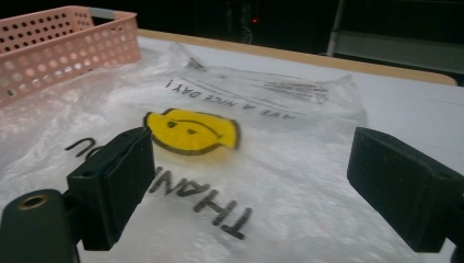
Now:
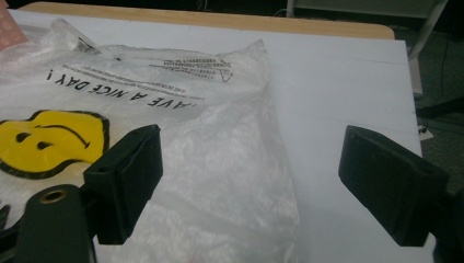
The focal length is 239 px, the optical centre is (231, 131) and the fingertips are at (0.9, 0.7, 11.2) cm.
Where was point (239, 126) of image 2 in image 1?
[337, 138]
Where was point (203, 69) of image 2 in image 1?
[300, 92]
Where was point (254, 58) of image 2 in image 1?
[346, 88]
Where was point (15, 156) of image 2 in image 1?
[169, 137]
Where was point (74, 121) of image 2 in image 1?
[205, 118]
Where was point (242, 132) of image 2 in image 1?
[340, 142]
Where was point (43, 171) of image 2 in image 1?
[193, 150]
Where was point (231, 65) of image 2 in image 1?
[328, 91]
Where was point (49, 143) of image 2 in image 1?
[195, 130]
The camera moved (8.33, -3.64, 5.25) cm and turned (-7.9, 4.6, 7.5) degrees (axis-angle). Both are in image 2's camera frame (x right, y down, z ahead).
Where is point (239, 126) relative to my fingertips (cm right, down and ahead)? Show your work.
Match in image 1: (337, 138)
Lens distortion: small
Without the rotation = (337, 138) rotated by (7.9, -4.6, -7.5) degrees = (314, 93)
Shift in x = 314 - 239 = 75 px
Pixels from centre = 314 - 231 = 83 px
Depth = (focal length * move right - pixels from centre * move ahead) / shift = (239 * 8.33 - 83 * 5.25) / 75 = (1990.87 - 435.75) / 75 = 1555.12 / 75 = 20.7 cm
Right of the camera = (x - centre x) * depth / focal length = (239 - 231) * 20.7 / 239 = 0.7 cm
Down from the camera = (y - centre y) * depth / focal length = (126 - 131) * 20.7 / 239 = -0.4 cm
Offset = (right, down, depth) - fingertips = (0.7, -0.4, 20.7) - (0.9, 0.7, 11.2) = (-0.2, -1.1, 9.5) cm
Between the fingers? no
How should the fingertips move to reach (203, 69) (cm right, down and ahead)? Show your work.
Match in image 1: (300, 92)
Lens distortion: small
Without the rotation = (300, 92) rotated by (7.9, -4.6, -7.5) degrees = (274, 51)
Shift in x = 274 - 203 = 71 px
Pixels from centre = 274 - 231 = 43 px
Depth = (focal length * move right - pixels from centre * move ahead) / shift = (239 * 8.33 - 43 * 5.25) / 71 = (1990.87 - 225.75) / 71 = 1765.12 / 71 = 24.9 cm
Right of the camera = (x - centre x) * depth / focal length = (203 - 231) * 24.9 / 239 = -2.9 cm
Down from the camera = (y - centre y) * depth / focal length = (69 - 131) * 24.9 / 239 = -6.5 cm
Offset = (right, down, depth) - fingertips = (-2.9, -6.5, 24.9) - (0.9, 0.7, 11.2) = (-3.8, -7.2, 13.7) cm
Between the fingers? no
